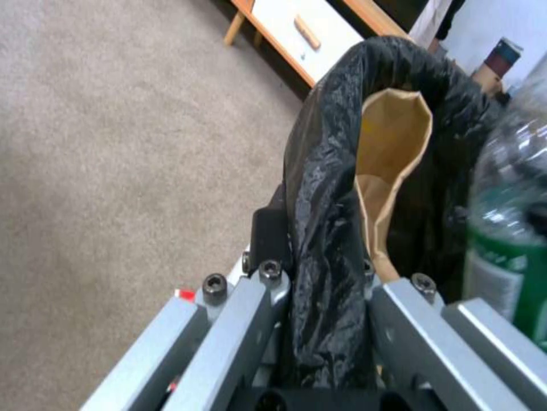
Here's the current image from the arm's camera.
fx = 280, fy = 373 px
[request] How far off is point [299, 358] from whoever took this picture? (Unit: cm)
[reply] 8 cm
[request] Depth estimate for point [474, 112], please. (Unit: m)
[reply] 0.18 m
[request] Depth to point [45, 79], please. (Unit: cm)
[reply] 66 cm
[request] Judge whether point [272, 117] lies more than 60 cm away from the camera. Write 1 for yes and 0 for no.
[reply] 1
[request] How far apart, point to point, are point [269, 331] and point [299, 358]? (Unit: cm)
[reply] 1 cm
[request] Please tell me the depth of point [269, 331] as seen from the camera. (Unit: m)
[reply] 0.08 m
